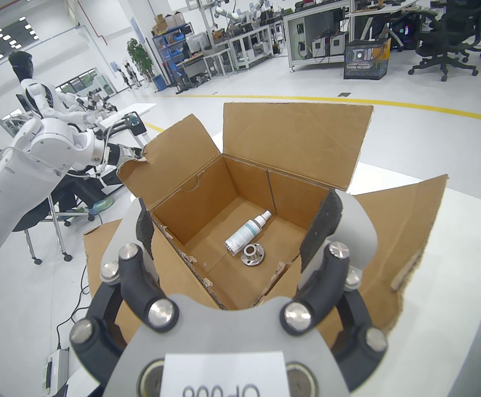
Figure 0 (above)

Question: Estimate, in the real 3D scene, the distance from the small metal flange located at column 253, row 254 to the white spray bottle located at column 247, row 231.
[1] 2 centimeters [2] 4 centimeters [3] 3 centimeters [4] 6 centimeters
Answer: 4

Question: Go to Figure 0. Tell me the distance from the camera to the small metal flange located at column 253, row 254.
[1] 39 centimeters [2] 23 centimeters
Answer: 1

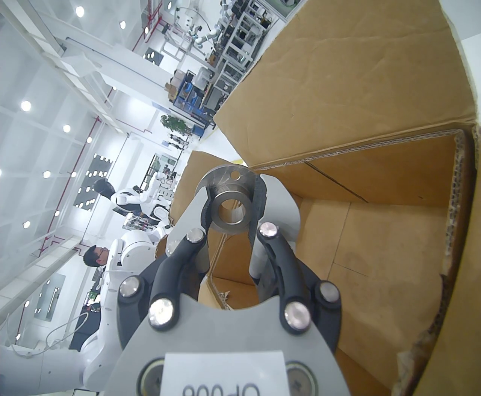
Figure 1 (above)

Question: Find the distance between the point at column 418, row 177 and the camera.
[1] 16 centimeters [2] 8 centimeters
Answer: 1

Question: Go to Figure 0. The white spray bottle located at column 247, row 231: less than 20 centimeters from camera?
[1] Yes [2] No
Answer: 2

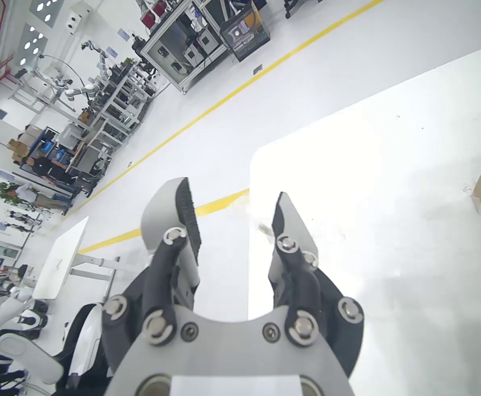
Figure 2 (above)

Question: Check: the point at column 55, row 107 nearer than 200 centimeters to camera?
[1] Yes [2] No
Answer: 2

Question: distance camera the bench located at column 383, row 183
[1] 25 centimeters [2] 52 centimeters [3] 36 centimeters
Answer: 3

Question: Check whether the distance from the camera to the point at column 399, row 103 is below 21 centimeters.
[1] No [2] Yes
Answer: 1

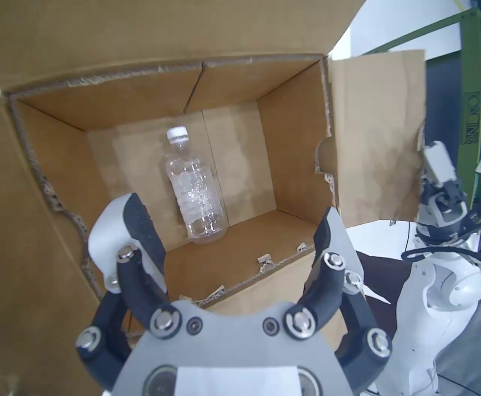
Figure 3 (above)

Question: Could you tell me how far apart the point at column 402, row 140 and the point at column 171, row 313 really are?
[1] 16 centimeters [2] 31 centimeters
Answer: 2

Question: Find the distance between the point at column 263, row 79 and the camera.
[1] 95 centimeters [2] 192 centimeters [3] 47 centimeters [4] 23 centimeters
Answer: 4

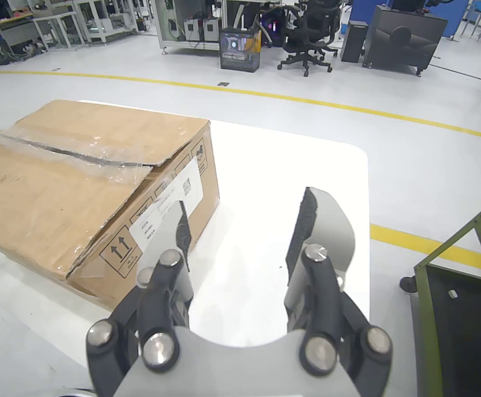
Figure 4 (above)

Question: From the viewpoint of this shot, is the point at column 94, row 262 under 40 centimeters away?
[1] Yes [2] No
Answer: 1

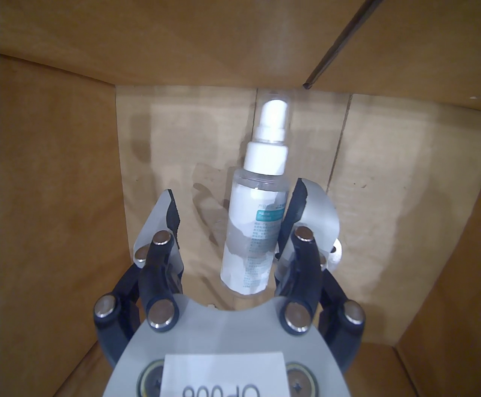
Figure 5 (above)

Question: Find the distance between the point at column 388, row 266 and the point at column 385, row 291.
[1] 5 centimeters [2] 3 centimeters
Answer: 2

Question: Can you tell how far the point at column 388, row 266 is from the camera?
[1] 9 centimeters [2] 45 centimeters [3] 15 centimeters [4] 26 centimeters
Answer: 3

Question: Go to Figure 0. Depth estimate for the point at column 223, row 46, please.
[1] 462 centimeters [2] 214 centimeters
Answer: 1

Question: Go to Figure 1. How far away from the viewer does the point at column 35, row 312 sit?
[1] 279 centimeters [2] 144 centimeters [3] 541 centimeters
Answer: 3

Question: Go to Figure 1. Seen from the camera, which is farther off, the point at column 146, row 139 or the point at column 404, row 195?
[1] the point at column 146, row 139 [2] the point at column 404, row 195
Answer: 1

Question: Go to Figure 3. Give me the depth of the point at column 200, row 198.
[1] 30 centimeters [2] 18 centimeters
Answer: 1

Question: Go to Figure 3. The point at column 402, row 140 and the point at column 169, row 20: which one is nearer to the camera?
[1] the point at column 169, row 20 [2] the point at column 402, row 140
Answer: 1

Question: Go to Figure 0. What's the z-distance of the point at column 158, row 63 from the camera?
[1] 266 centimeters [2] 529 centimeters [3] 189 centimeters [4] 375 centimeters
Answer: 2

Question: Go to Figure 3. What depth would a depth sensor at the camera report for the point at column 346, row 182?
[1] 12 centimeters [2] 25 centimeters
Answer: 2

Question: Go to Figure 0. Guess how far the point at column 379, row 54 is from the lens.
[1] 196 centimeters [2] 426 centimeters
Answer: 1

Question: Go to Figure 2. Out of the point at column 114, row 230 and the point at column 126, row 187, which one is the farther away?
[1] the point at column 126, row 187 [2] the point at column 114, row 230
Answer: 1

